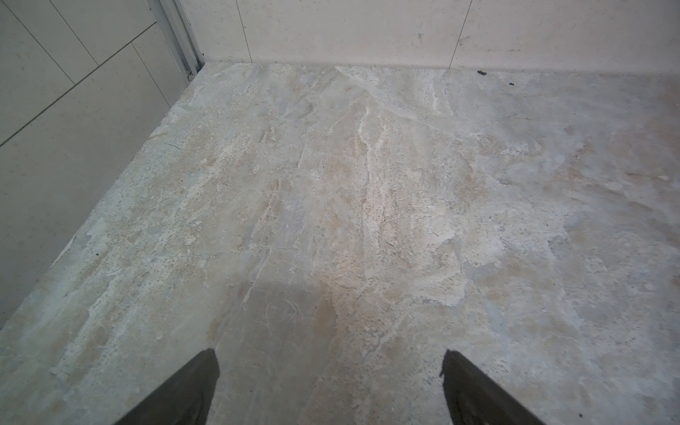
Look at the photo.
Would you say the spot at (x=246, y=311) lies more than 6 centimetres from where the camera is? Format: JSON
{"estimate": true}
For this photo, is the spot at (x=606, y=381) or the spot at (x=193, y=374) closer to the camera? Format: JSON
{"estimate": "spot at (x=193, y=374)"}
Find the distance between the spot at (x=485, y=194) and the camera. (Unit: centimetres) Format: JSON
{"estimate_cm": 20.2}
Could you tell me how far apart the spot at (x=193, y=374) and the spot at (x=606, y=381) really are in centimetres? Format: JSON
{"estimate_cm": 20.9}
What's the z-distance of the spot at (x=112, y=304) from the camera in centimetres? Format: JSON
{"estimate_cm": 16.2}
Depth estimate for the spot at (x=234, y=189), please. (Unit: centimetres) Format: JSON
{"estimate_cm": 21.4}
